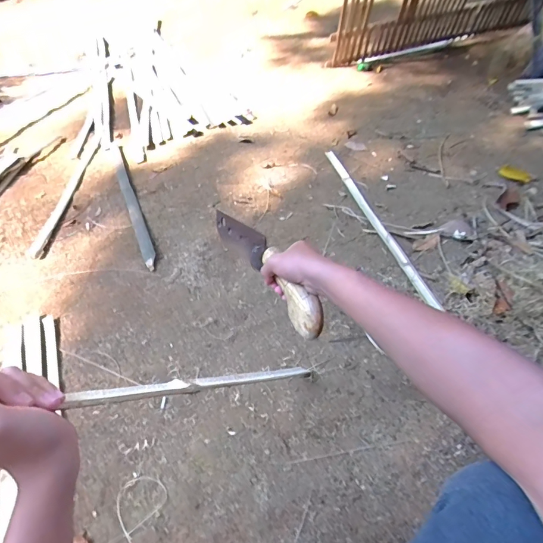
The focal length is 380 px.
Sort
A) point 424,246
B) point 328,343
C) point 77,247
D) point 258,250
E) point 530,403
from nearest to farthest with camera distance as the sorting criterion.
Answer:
point 530,403 < point 258,250 < point 328,343 < point 424,246 < point 77,247

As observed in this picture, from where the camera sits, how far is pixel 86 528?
0.68m

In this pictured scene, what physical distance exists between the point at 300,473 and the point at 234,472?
0.414 ft

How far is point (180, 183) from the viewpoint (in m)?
1.48

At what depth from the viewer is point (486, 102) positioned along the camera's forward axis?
7.301ft

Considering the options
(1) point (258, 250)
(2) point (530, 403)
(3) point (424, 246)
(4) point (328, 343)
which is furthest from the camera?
(3) point (424, 246)

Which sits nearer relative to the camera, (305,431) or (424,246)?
(305,431)

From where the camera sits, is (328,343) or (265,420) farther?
(328,343)

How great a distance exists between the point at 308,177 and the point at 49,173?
1127 mm

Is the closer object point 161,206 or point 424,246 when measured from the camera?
point 424,246

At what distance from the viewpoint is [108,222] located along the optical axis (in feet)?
4.37

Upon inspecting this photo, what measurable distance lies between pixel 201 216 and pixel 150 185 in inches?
13.33

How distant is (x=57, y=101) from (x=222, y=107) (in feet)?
3.83

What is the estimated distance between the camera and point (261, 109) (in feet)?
6.67

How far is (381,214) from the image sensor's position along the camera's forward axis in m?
1.28

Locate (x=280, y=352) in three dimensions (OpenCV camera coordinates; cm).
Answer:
(2.1, 19.3, 89.7)

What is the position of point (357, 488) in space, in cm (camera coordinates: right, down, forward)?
(15.9, 40.0, 69.5)

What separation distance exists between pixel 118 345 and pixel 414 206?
1.05 m

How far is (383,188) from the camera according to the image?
1.41m

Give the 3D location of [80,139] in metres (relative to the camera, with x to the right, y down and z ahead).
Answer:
(-0.959, -0.663, 1.895)

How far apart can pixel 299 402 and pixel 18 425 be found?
61.6 cm

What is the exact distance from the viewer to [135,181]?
1.53 m

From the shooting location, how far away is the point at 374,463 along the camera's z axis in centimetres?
72.1
